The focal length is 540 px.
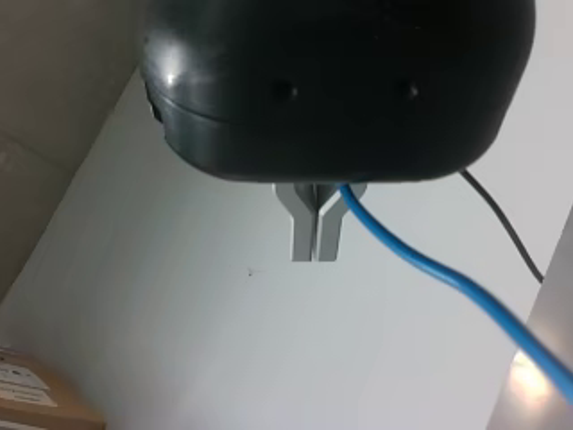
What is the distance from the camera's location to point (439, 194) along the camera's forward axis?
1.091 m

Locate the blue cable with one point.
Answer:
(461, 280)

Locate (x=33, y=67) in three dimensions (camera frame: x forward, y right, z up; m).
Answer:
(1.991, -0.927, 0.540)

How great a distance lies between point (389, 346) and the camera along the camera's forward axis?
1048 mm

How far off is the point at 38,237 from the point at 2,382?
0.906m

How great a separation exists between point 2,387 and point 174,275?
0.511 metres

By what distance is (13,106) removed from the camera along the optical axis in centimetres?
197.2

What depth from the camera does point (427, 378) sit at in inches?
38.46

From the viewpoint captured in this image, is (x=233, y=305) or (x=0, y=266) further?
(x=0, y=266)

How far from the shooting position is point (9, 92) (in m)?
1.950

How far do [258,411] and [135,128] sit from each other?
1.294 m

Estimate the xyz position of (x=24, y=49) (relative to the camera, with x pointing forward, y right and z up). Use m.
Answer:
(1.952, -0.940, 0.593)

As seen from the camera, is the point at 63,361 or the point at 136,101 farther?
the point at 136,101

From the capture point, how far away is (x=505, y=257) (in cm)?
95.3

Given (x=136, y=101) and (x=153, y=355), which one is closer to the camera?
(x=153, y=355)

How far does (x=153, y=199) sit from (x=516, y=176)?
117.8 cm

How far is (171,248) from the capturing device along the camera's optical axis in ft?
5.321

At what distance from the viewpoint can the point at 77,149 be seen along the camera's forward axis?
2181 millimetres
